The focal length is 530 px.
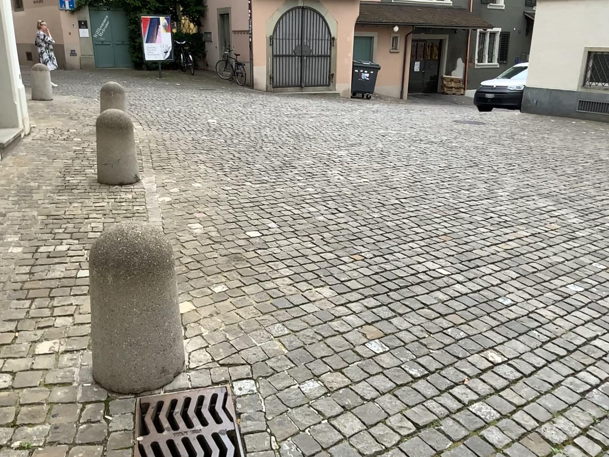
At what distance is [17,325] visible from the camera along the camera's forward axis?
262 centimetres

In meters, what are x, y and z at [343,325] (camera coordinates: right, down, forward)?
(0.21, 0.52, 2.85)

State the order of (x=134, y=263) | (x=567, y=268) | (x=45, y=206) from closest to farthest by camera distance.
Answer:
1. (x=134, y=263)
2. (x=567, y=268)
3. (x=45, y=206)

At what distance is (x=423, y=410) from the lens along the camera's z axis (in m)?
2.25

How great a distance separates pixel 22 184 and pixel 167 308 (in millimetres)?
3476

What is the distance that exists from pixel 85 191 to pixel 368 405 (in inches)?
140

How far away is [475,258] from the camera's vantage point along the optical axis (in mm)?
3960

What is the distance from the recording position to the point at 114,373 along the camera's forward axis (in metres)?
2.24

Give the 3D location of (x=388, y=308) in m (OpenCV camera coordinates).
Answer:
(0.49, 0.46, 3.08)

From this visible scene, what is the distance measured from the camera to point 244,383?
2321 mm

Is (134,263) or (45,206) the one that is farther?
(45,206)

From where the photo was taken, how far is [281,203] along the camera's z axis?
489cm

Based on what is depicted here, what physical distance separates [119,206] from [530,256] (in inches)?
131

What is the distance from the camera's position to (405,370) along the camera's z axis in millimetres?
2507

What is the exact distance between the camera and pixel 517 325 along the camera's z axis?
303 centimetres

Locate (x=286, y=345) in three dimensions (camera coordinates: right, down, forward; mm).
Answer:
(-90, 580, 2615)

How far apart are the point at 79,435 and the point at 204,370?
59cm

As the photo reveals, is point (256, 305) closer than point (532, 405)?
No

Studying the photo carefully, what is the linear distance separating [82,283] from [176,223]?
1.13m

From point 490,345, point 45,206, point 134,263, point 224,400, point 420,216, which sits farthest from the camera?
point 420,216

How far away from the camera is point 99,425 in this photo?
2016 millimetres

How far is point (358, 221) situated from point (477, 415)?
248 cm
